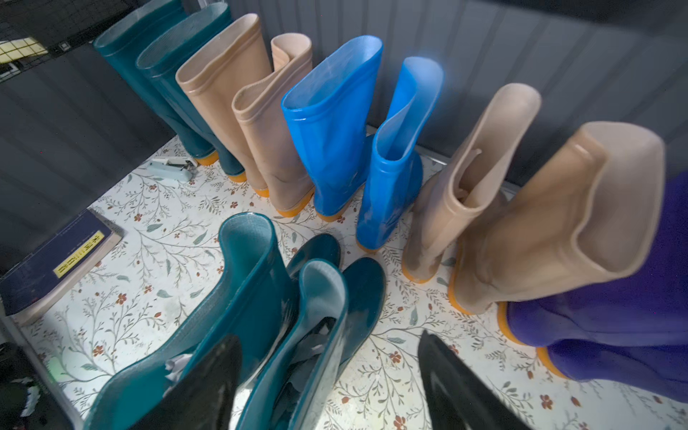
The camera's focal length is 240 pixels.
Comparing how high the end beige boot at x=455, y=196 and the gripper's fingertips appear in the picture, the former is higher.
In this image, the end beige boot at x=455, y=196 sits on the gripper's right.
